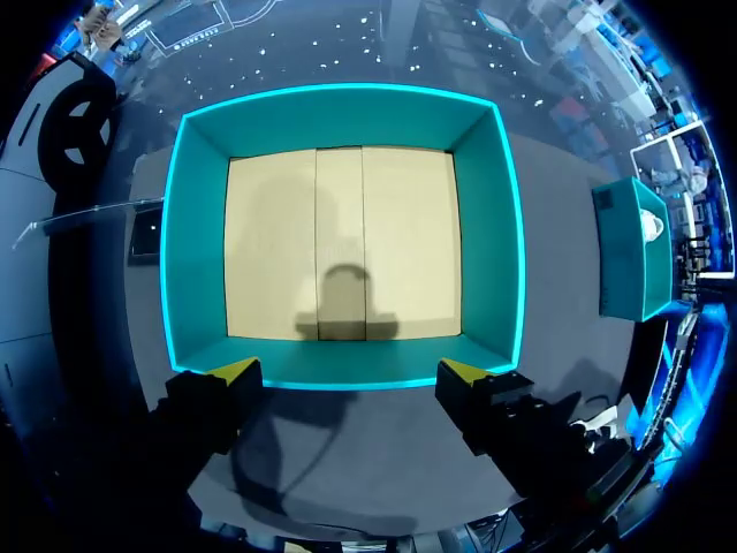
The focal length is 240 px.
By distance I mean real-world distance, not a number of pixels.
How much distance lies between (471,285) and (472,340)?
77mm

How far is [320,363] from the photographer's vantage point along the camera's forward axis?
0.810ft

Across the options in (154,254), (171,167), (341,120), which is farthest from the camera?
(154,254)

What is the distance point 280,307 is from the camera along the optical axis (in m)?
0.331

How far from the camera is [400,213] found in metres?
0.333

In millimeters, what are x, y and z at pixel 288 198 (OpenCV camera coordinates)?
(-103, -110, 326)

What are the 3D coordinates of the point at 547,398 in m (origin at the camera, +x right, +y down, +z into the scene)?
(0.401, 0.262, 0.357)

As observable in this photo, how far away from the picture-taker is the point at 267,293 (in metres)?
0.330

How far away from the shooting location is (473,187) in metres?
0.285

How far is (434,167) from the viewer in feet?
1.089

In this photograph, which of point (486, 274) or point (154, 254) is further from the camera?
point (154, 254)

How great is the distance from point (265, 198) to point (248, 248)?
7.6 cm

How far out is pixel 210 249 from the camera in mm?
289

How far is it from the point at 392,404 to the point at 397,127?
401mm

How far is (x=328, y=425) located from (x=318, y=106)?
0.448 meters

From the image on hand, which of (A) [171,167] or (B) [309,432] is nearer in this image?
(A) [171,167]

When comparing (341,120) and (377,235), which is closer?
(341,120)

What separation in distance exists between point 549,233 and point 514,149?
170 mm

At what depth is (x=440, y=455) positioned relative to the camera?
0.348 metres

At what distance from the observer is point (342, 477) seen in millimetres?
342

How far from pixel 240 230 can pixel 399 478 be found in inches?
20.63

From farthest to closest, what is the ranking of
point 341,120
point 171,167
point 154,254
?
point 154,254 → point 341,120 → point 171,167

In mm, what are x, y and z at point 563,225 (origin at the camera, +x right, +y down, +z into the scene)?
(400, -100, 348)
